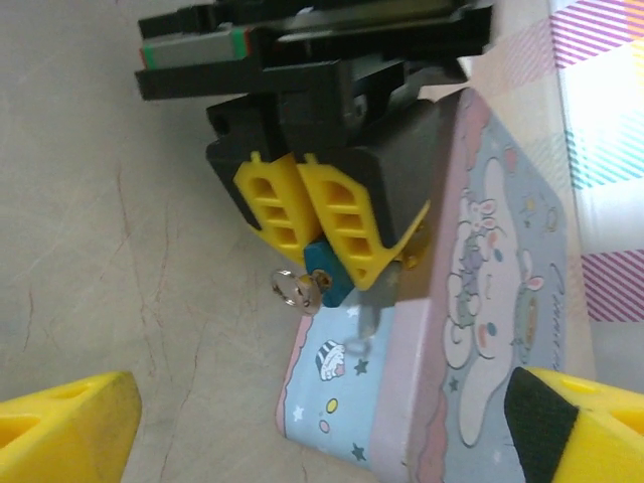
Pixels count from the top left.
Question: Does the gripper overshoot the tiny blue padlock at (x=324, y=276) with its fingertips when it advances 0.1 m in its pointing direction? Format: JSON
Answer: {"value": true}

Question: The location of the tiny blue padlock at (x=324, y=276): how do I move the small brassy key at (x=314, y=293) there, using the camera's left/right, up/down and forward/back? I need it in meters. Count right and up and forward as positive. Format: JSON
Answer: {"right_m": 0.004, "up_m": 0.005, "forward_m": 0.005}

